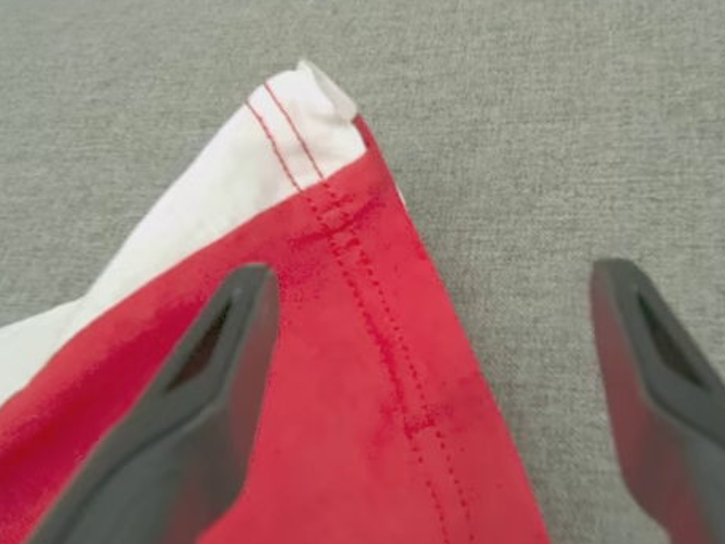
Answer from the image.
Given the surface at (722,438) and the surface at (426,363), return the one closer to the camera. Between the surface at (722,438) and the surface at (426,363), the one more in the foreground is the surface at (722,438).
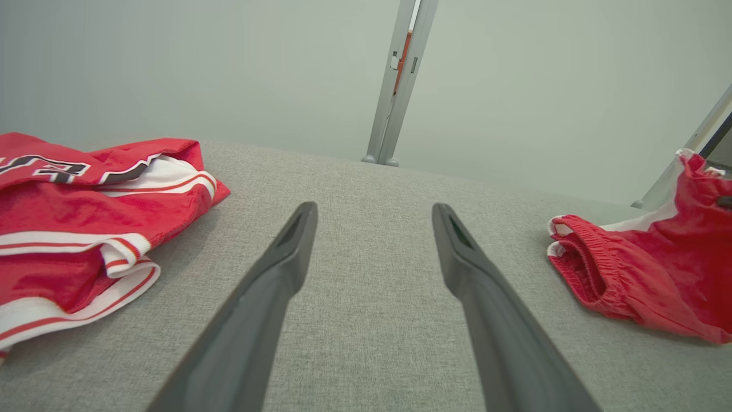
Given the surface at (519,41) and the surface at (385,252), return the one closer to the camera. Between the surface at (519,41) and the surface at (385,252), the one more in the foreground is the surface at (385,252).
